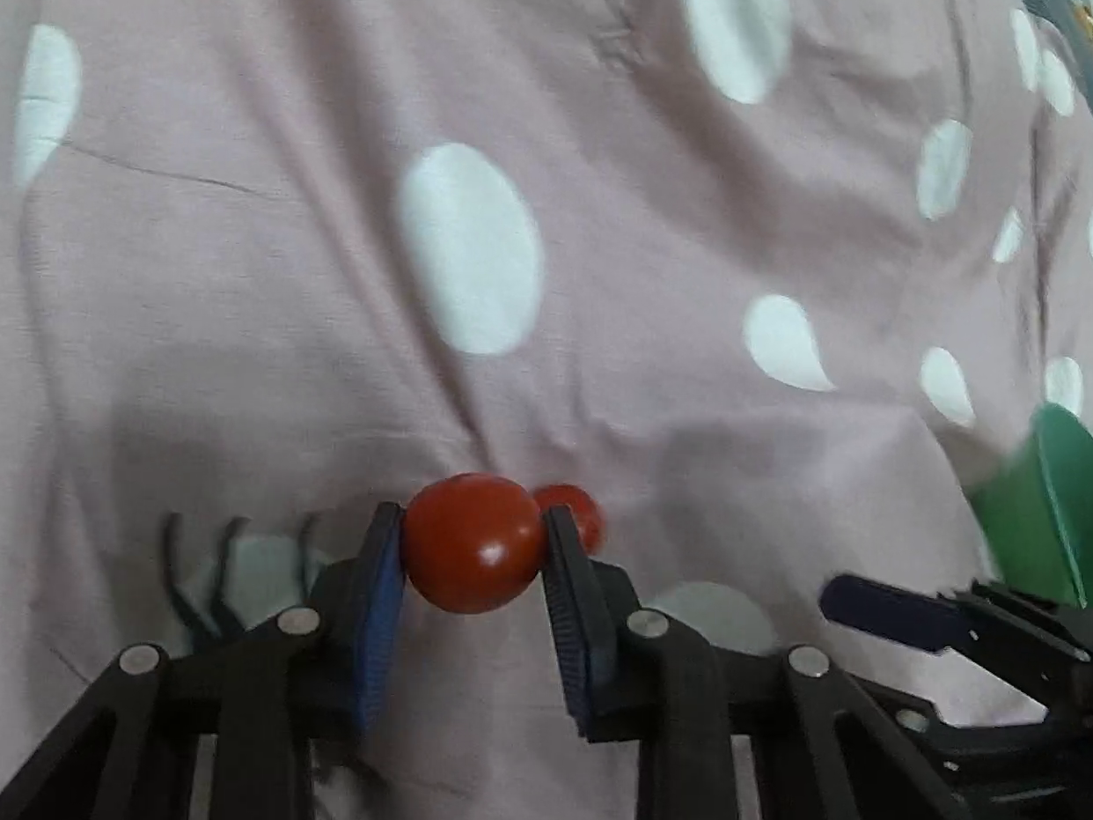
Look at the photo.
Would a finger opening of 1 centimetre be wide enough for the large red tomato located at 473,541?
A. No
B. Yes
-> A
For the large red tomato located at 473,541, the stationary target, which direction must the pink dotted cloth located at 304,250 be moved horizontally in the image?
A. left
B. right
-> B
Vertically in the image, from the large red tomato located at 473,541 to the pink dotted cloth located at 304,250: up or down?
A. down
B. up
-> B
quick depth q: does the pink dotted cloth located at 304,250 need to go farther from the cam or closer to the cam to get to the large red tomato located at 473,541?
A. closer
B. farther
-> A
